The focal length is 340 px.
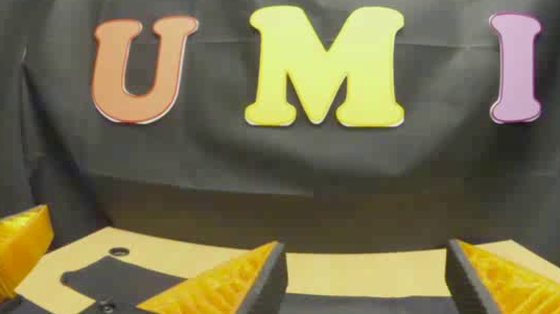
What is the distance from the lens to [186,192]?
0.791 meters

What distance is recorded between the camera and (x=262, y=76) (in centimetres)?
71.8

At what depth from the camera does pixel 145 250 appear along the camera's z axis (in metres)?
0.760

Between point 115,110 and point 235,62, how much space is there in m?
0.338

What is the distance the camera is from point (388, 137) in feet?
2.290

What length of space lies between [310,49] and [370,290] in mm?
586

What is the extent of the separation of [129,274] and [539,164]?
3.382 ft

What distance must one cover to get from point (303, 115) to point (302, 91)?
5.9cm

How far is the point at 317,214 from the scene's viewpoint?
765 millimetres

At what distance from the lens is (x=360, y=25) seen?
67.4 centimetres

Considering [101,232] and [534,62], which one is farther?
[101,232]

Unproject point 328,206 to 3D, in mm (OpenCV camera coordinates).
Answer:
(107, 128, 753)

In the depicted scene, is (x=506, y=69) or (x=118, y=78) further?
(x=118, y=78)

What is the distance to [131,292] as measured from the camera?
0.544 metres

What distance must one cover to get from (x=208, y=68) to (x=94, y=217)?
57.5 cm

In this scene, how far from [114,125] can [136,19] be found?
300 mm

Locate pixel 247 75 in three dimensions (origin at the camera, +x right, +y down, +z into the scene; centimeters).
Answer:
(-7.9, -20.3, 73.1)

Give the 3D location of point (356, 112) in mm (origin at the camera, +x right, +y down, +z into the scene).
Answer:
(163, -108, 696)

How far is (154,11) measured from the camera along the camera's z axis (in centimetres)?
73.1

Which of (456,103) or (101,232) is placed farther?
(101,232)

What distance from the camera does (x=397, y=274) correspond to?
2.151 feet
